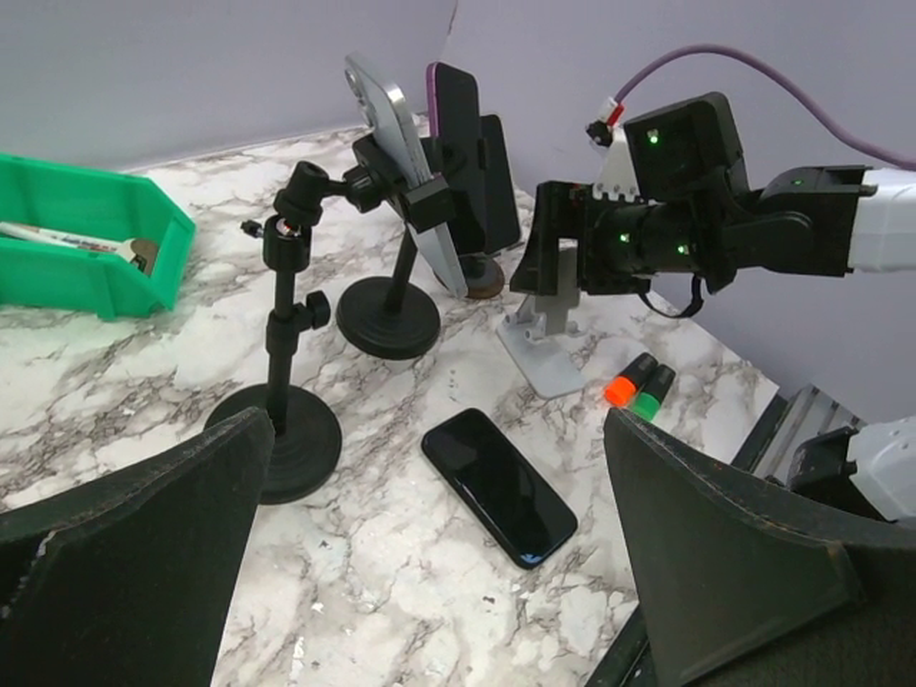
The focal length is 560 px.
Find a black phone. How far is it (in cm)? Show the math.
Location: (513, 501)
Edges: (446, 421), (554, 550)
Apparent span = sqrt((554 - 446)^2 + (550 - 421)^2) = 168 px
True span ≈ 14.9 cm
Depth = focal length * true span / apparent span = 560 * 14.9 / 168 = 49.7 cm
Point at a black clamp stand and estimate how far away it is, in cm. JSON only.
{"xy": [307, 450], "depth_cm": 46.3}
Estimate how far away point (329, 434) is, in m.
0.482
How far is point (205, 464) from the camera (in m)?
0.112
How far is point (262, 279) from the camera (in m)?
0.596
